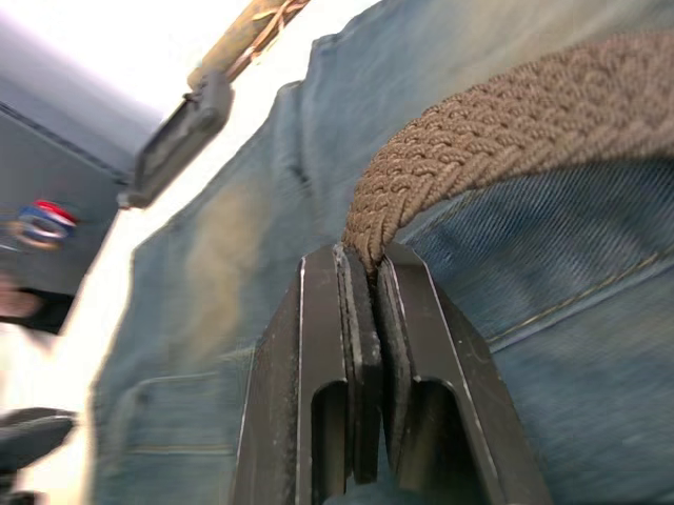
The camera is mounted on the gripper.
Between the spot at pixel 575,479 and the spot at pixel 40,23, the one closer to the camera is the spot at pixel 575,479.
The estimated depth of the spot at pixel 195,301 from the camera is 0.31 m.
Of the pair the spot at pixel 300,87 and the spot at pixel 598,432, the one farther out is the spot at pixel 300,87.
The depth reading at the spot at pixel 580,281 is 0.12 m.
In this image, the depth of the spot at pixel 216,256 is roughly 0.33 m.
